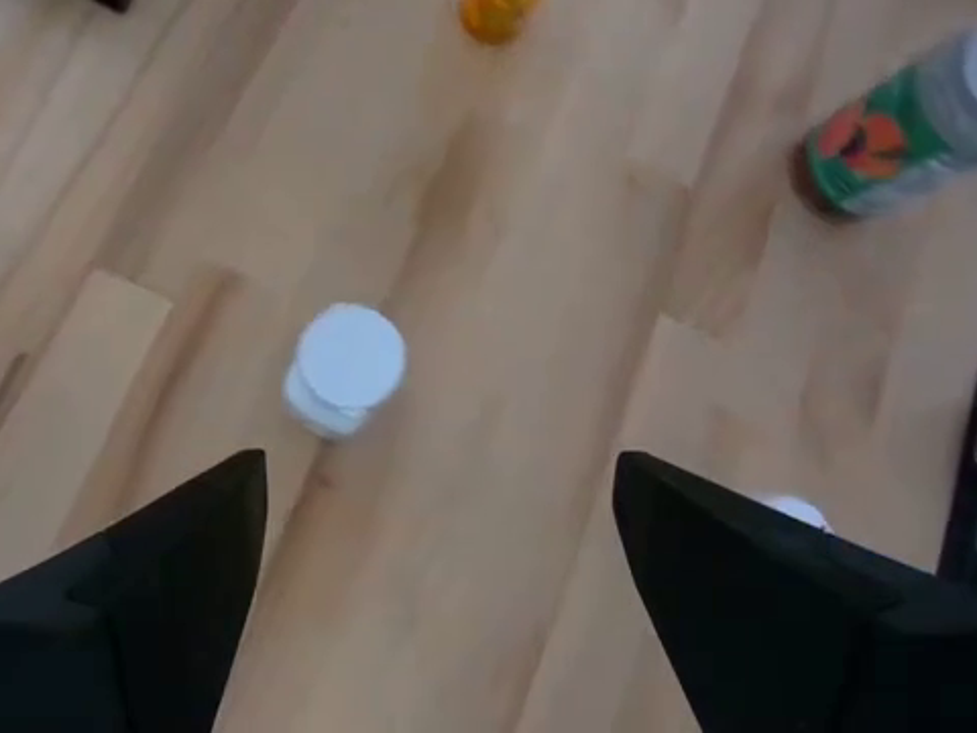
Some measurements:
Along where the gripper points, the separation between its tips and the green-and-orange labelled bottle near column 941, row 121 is 9.0 inches.
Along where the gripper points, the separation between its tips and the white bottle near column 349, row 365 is 5.2 inches.
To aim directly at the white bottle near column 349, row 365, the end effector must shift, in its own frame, down.
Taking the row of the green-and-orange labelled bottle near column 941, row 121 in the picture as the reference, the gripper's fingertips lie below it.
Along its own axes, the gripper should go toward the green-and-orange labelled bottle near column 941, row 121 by 9.6 inches right and 2.4 inches up.
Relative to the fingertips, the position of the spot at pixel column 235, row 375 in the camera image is higher.
